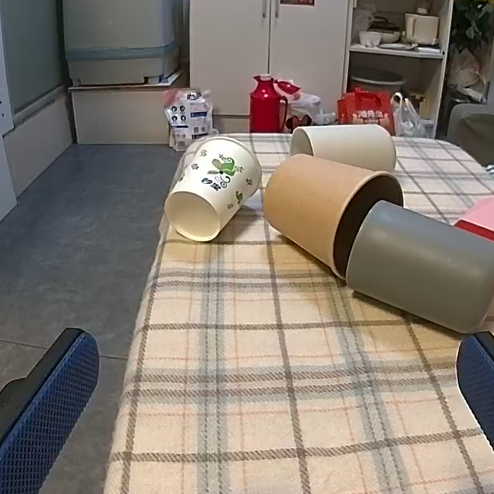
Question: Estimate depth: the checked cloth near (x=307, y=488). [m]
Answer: 0.195 m.

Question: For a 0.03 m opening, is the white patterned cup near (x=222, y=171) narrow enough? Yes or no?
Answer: No.

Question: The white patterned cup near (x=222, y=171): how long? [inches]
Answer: 3.9 in.

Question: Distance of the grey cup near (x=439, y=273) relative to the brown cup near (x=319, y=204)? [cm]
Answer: 10.1 cm.

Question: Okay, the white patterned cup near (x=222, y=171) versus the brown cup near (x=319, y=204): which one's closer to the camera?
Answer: The brown cup.

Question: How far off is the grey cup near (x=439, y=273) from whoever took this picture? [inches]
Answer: 10.8 in.

